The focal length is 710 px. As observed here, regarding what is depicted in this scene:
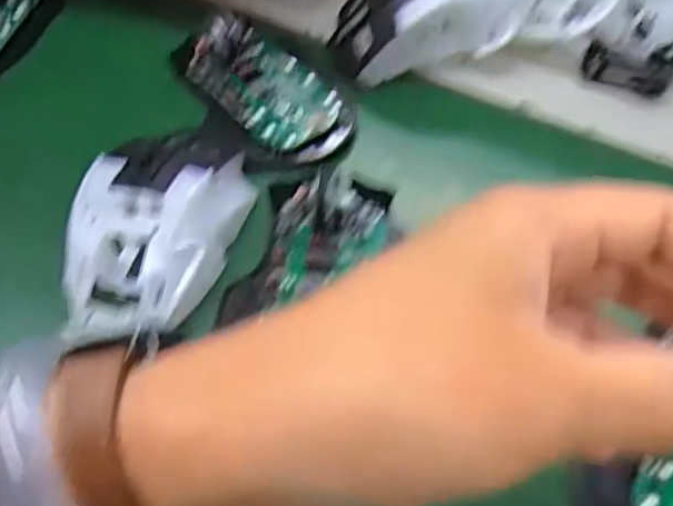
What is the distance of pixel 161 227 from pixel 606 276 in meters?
0.175

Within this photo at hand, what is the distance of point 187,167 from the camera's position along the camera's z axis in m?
0.307

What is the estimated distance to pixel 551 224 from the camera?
154 mm

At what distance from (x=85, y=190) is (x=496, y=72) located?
0.696ft

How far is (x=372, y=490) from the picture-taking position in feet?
0.417

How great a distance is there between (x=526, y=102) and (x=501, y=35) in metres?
0.036

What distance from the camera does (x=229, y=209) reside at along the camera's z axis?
0.309 metres

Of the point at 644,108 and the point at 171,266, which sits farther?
the point at 644,108

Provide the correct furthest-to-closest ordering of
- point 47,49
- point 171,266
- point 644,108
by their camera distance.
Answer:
point 47,49 > point 644,108 > point 171,266

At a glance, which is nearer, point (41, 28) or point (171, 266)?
point (171, 266)

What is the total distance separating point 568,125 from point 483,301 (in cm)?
23.8

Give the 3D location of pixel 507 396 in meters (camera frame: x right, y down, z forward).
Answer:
(0.031, 0.026, 0.128)

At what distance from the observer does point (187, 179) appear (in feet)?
0.992

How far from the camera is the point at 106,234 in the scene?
0.289 metres

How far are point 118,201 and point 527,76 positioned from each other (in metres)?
0.213

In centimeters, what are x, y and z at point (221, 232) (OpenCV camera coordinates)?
(-4.9, -0.9, 30.4)

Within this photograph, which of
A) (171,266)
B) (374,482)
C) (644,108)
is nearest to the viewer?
(374,482)

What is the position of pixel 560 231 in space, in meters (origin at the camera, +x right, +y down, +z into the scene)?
(0.048, -0.005, 0.154)

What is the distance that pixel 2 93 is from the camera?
40.2cm

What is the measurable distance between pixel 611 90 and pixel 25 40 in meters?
0.329

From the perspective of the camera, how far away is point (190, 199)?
0.299m

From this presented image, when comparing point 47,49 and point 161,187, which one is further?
point 47,49

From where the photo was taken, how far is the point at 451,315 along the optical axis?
13.5cm
